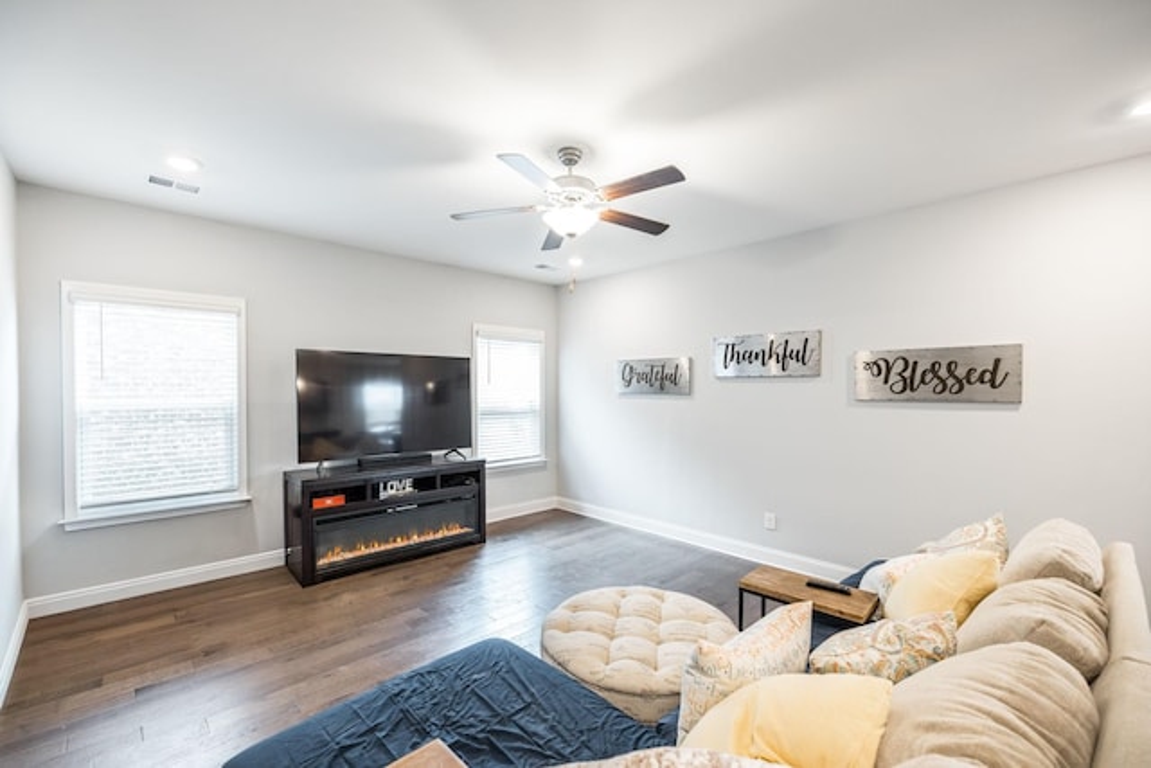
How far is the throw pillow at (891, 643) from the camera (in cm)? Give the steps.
Edge pixels: (809, 660), (956, 644)
Real size ≈ 37.7 cm
Size in pixels = √((956 - 809)² + (660 - 644)²) = 148 px
Focal length ≈ 500 px
Distance from the camera = focal length × real size / size in pixels = 500 × 37.7 / 148 = 127.4 cm
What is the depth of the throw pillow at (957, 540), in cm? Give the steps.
Edge pixels: (917, 548), (1007, 557)
Real size ≈ 37.5 cm
Size in pixels = √((1007 - 917)² + (557 - 548)²) = 90 px
Distance from the camera = focal length × real size / size in pixels = 500 × 37.5 / 90 = 208.3 cm
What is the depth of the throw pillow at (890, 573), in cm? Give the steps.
Edge pixels: (929, 553), (872, 619)
Real size ≈ 36.5 cm
Size in pixels = √((929 - 872)² + (619 - 553)²) = 87 px
Distance from the camera = focal length × real size / size in pixels = 500 × 36.5 / 87 = 209.8 cm
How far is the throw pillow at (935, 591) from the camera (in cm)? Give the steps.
Edge pixels: (894, 581), (995, 589)
Real size ≈ 33.1 cm
Size in pixels = √((995 - 894)² + (589 - 581)²) = 101 px
Distance from the camera = focal length × real size / size in pixels = 500 × 33.1 / 101 = 163.9 cm
